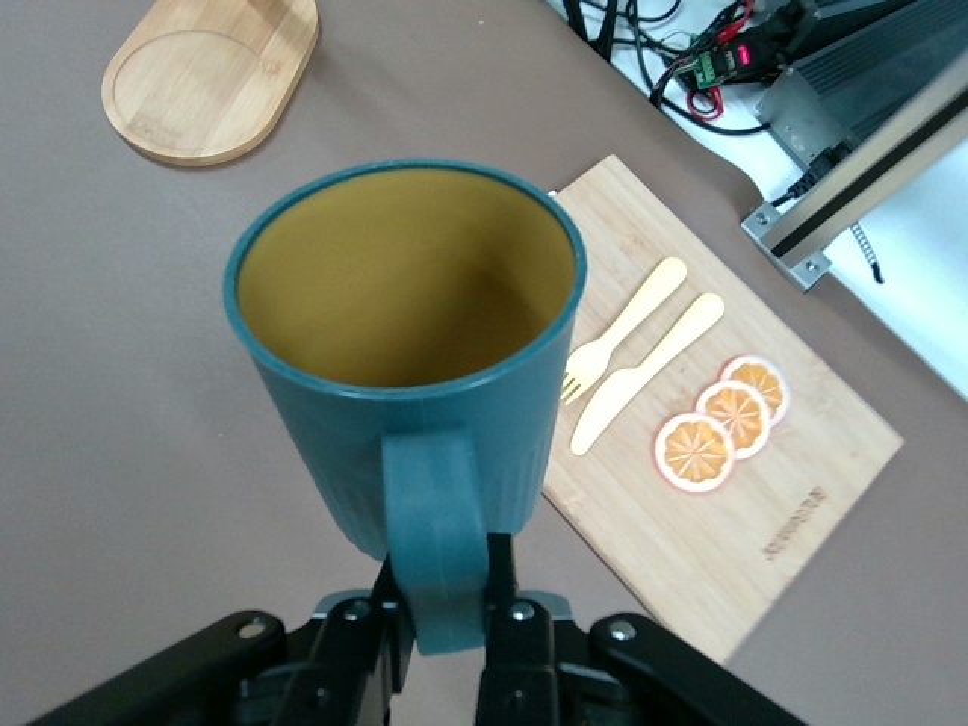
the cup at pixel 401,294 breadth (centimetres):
7.1
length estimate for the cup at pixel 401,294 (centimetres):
10.9
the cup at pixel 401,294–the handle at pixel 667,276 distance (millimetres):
329
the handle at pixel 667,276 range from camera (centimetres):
46.3
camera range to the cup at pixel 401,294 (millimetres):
184
